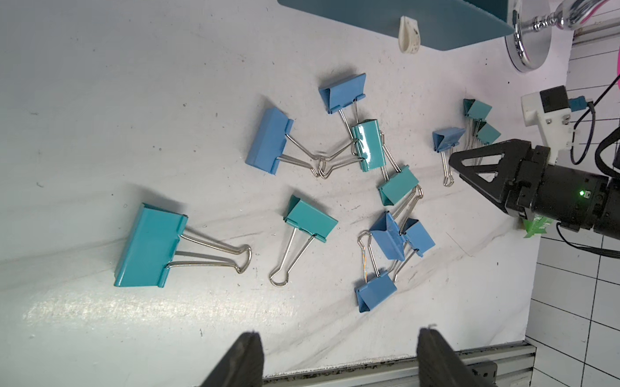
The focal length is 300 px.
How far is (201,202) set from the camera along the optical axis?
0.824ft

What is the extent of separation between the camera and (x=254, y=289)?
0.285m

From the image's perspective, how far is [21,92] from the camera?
190mm

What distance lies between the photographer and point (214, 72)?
244mm

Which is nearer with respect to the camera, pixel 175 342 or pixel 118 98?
pixel 118 98

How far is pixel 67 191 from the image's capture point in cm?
20.7

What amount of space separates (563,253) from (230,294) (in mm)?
769

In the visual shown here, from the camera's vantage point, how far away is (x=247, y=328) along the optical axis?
28.6 centimetres

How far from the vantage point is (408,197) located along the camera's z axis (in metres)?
0.386

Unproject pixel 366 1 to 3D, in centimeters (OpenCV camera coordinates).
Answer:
(3.6, -11.4, 17.9)

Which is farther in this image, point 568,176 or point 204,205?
point 568,176

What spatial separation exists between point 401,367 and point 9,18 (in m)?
0.496

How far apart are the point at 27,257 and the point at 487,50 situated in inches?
23.29

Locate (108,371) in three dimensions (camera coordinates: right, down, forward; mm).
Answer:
(-144, 119, 233)

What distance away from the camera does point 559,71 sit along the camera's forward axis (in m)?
0.620

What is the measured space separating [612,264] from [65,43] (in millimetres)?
914

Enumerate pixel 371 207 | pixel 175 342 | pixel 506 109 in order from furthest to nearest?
pixel 506 109 → pixel 371 207 → pixel 175 342

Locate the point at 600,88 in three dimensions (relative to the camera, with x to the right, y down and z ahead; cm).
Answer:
(70.4, -24.0, 65.3)

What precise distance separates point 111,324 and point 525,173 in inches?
14.95

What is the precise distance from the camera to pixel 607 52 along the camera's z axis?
25.58 inches

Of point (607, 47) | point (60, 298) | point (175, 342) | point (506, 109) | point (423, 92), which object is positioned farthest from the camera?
point (607, 47)

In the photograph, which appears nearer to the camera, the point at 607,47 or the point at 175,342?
the point at 175,342
